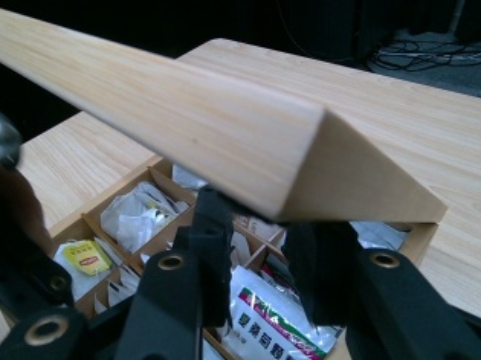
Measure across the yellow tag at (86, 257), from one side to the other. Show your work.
True span ≈ 2.3 cm
Opposite edges: (76, 266), (100, 247)
Span in pixels = √((100 − 76)² + (266 − 247)²) = 31 px
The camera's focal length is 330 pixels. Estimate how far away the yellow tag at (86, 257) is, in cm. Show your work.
Depth = focal length × true span ÷ span in pixels = 330 × 2.3 ÷ 31 = 24.5 cm
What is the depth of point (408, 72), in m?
1.68
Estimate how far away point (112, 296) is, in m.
0.22
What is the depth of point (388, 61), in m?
1.78
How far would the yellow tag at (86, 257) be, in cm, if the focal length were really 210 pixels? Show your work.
Depth = focal length × true span ÷ span in pixels = 210 × 2.3 ÷ 31 = 15.6 cm
